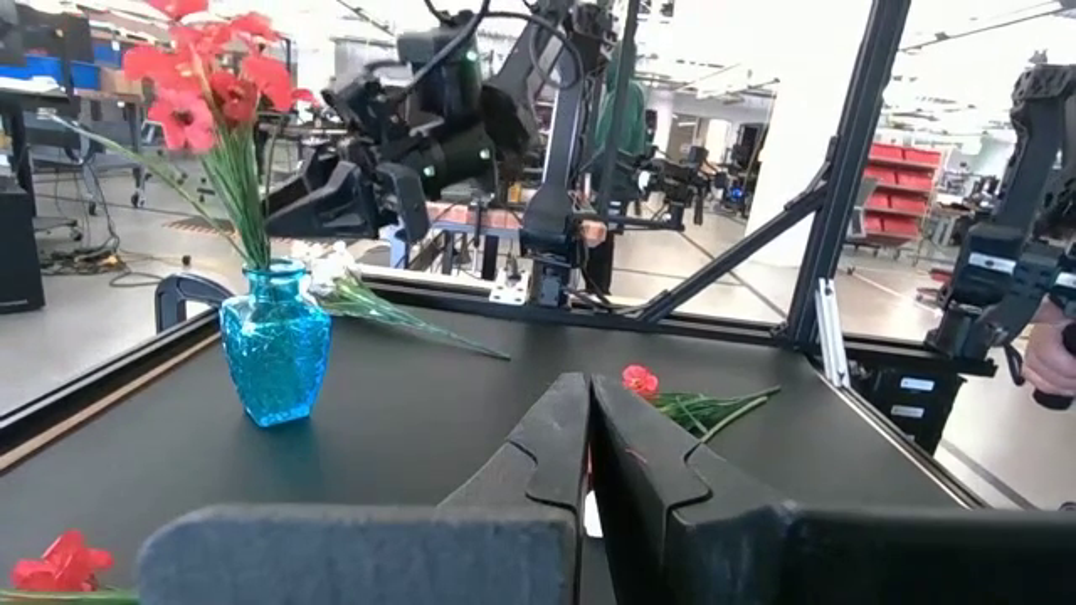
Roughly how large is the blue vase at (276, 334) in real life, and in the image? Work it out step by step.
Actual size: about 12.5 cm
Edges: (261, 271), (298, 418)
Size in the image = sqrt((298 - 261)^2 + (418 - 271)^2) = 152 px
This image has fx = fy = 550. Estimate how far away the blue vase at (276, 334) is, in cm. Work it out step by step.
Distance from the camera = focal length * actual size / size in the image = 550 * 12.5 / 152 = 45.2 cm
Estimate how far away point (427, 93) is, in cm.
44.4
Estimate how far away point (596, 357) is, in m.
0.66
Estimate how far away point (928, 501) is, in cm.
45.1
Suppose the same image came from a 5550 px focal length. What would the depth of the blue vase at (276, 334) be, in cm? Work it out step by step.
Distance from the camera = focal length * actual size / size in the image = 5550 * 12.5 / 152 = 456.4 cm
